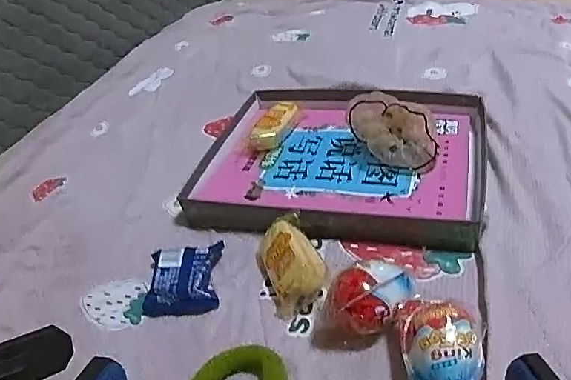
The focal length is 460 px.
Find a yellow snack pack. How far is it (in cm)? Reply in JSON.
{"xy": [272, 124], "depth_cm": 54.3}
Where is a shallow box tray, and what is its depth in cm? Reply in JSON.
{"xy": [324, 227], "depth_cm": 42.4}
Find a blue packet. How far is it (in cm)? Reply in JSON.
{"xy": [183, 281], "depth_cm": 38.0}
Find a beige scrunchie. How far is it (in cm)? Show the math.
Location: (393, 130)
Edge pixels: (347, 117), (438, 147)
Size in the image = √((438 − 347)² + (147 − 117)²) = 96 px
True size ≈ 10.4 cm
Distance = focal length × true size / size in the image = 460 × 10.4 / 96 = 49.8 cm
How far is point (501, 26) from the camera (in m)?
0.742
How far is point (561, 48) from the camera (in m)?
0.652
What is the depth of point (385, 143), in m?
0.471
